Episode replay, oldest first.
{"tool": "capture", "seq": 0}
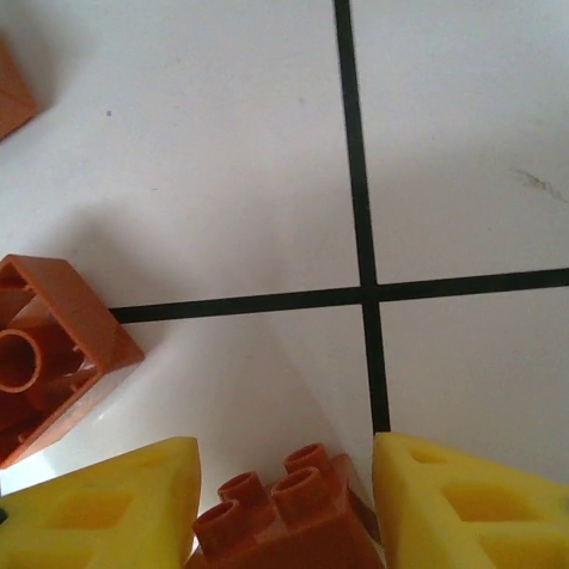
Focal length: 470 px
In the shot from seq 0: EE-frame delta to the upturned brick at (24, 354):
59 millimetres left, 11 millimetres up, 20 millimetres forward
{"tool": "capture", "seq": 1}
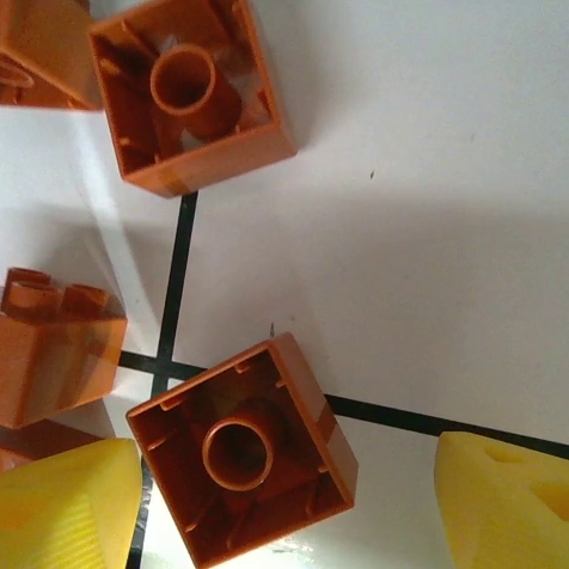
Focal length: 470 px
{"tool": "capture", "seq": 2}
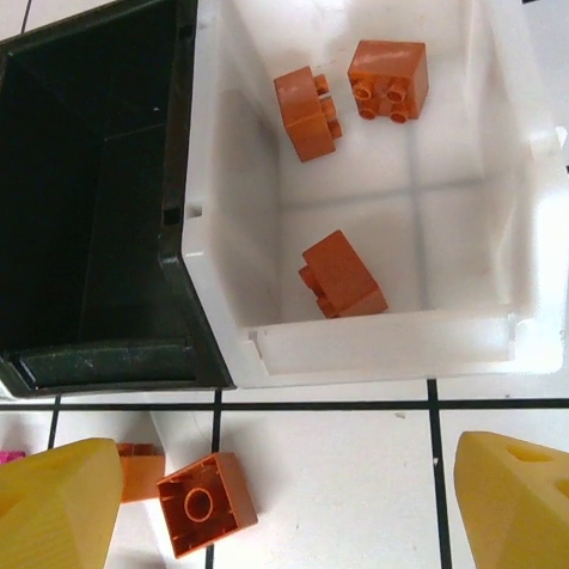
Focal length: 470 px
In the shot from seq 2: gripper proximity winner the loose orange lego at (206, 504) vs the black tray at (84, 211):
the loose orange lego
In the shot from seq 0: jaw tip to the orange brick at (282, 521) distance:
13 millimetres
